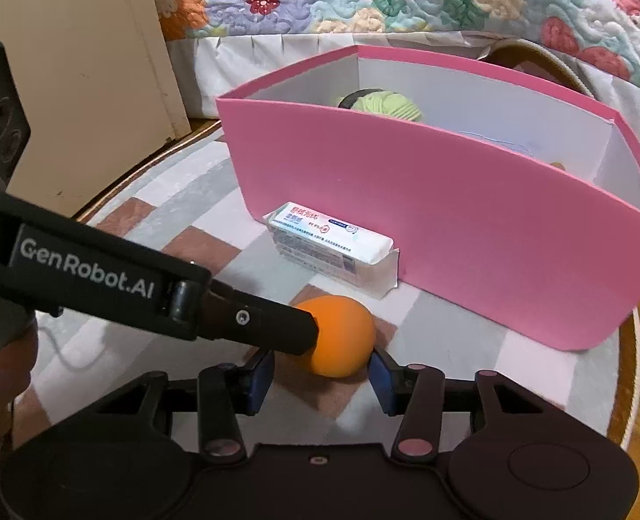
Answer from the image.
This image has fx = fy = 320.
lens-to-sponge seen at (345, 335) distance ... 13.1 cm.
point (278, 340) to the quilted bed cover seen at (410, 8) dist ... 41.5 cm.
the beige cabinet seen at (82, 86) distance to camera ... 27.8 cm.
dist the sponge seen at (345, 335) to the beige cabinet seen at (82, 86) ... 41.8 cm.
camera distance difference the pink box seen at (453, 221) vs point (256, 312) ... 5.7 cm.
